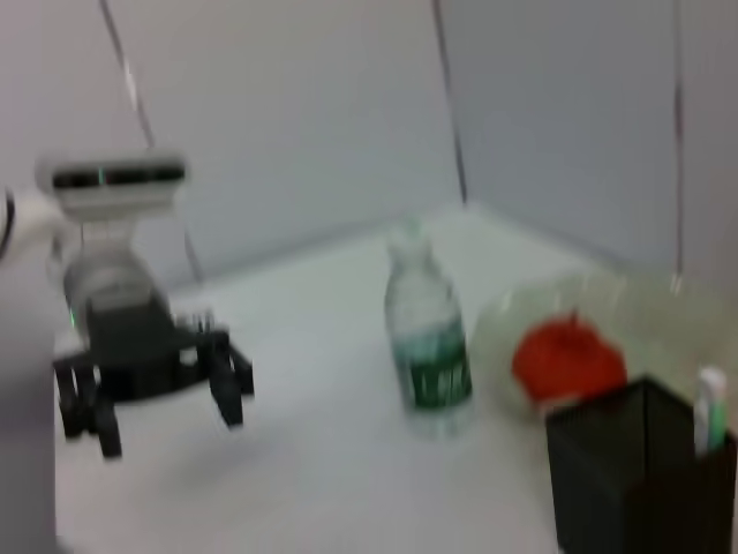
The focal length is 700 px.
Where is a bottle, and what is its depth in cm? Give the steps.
Location: (421, 302)
Edge pixels: (408, 225), (442, 430)
Apparent span = sqrt((442 - 408)^2 + (430 - 225)^2) = 208 px
True span: about 16.8 cm
Depth = focal length * true span / apparent span = 700 * 16.8 / 208 = 56.5 cm
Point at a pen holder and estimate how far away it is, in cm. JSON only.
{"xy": [634, 491], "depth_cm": 34.5}
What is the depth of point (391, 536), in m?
0.481
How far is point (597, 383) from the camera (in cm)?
52.3
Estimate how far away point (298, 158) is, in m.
0.939
